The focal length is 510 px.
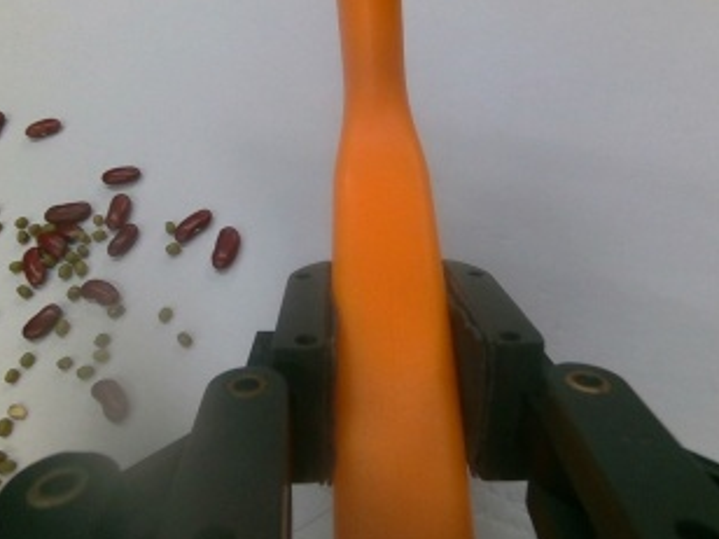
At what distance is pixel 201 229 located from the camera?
18.8 centimetres

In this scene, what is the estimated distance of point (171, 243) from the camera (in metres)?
0.183

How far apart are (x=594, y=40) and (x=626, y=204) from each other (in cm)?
8.5

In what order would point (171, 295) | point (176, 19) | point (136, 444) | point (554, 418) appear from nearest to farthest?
point (554, 418)
point (136, 444)
point (171, 295)
point (176, 19)

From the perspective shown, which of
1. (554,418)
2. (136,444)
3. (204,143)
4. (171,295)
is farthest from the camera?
(204,143)

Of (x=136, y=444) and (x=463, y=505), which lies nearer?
(x=463, y=505)

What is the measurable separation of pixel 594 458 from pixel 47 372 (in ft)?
0.559

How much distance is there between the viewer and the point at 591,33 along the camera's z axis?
0.224 metres

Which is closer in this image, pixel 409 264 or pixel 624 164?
pixel 409 264

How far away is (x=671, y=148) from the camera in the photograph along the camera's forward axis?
0.192 metres

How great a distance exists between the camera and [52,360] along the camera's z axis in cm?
16.7

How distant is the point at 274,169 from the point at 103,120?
0.282 feet

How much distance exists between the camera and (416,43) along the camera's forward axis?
22.9cm

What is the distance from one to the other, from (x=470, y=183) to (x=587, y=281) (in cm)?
5.4

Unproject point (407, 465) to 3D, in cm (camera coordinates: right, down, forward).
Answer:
(0.7, 2.9, 7.5)

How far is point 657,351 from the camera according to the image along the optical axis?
0.514 ft

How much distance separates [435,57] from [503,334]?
0.589 ft

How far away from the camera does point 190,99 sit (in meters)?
0.222

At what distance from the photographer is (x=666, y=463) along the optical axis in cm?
5.6

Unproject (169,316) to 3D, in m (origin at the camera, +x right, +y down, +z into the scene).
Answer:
(-0.066, 0.016, 0.172)

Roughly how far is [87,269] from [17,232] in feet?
0.129

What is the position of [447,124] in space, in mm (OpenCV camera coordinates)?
(35, -58, 205)

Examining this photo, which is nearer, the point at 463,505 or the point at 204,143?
the point at 463,505
